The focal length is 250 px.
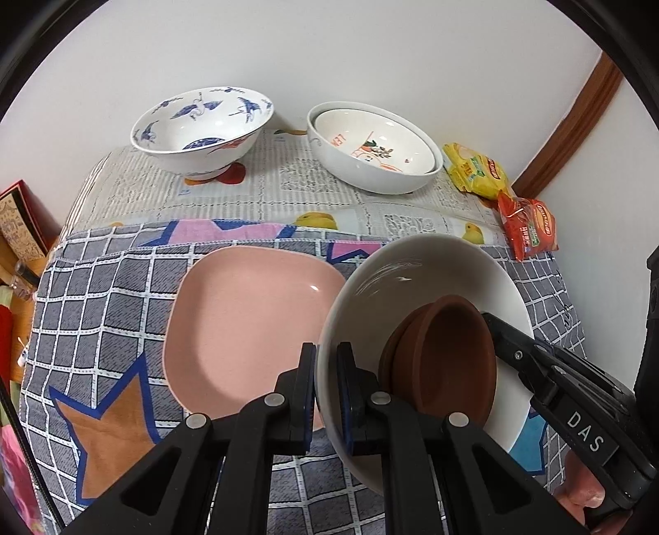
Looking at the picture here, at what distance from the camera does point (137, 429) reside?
0.442 ft

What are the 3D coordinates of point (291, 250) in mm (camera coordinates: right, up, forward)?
(-33, 36, 246)

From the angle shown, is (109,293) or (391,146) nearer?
(109,293)

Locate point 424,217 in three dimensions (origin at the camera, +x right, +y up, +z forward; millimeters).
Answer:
(132, 93, 314)

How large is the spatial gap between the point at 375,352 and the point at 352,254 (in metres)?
0.156

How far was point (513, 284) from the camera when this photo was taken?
110mm

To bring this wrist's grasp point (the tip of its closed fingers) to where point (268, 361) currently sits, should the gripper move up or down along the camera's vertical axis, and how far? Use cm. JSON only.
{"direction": "down", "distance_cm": 2.4}

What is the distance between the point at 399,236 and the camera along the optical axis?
294 mm

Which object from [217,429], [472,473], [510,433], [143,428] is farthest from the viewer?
[143,428]

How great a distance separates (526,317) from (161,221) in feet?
1.099

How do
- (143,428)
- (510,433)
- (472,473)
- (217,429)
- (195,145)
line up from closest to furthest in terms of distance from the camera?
1. (472,473)
2. (217,429)
3. (510,433)
4. (143,428)
5. (195,145)

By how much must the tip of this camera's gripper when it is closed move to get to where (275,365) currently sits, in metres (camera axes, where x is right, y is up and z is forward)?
(-0.039, -0.027, 0.059)

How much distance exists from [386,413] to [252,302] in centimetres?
16.2

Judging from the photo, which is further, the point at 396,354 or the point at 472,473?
the point at 396,354

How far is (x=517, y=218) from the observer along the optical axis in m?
0.325

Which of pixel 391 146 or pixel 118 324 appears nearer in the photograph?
pixel 118 324

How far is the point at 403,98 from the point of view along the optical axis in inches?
13.13

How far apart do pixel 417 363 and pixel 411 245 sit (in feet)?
0.171

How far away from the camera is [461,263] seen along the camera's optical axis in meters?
0.120

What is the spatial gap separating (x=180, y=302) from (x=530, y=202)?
0.539 meters

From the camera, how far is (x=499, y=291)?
11.7 cm

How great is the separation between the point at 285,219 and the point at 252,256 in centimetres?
8.1

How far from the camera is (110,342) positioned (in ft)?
0.509

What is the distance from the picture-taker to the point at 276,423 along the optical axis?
0.232 ft

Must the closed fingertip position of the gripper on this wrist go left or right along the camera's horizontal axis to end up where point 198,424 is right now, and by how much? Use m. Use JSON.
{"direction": "left", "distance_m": 0.038}

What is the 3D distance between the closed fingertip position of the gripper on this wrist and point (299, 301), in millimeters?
90

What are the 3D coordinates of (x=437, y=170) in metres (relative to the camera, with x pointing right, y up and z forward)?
(0.154, 0.160, 0.299)
